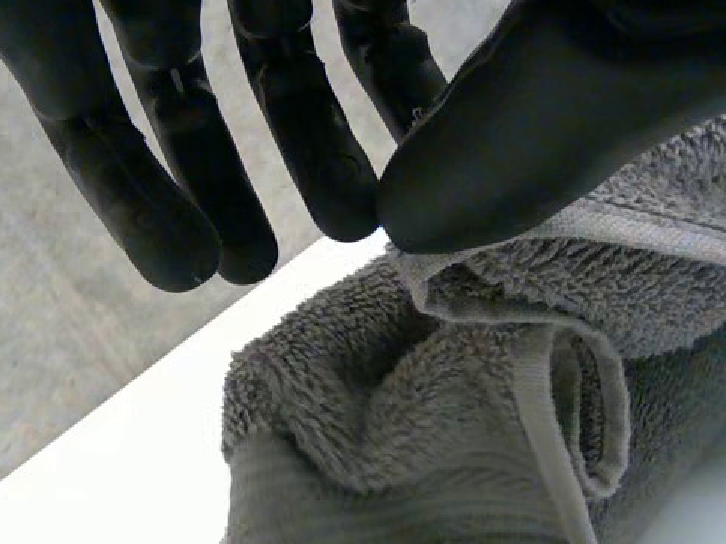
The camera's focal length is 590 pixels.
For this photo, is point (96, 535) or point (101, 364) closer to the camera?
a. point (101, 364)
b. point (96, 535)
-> b
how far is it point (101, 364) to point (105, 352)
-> 14 mm
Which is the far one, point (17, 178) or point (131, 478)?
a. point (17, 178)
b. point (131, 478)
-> a
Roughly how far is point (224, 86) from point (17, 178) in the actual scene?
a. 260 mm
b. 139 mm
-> a
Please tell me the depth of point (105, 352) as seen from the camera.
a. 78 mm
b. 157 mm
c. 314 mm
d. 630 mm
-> d
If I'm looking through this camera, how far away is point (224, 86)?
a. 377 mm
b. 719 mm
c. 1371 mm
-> b
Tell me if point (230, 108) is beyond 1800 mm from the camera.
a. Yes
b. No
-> b
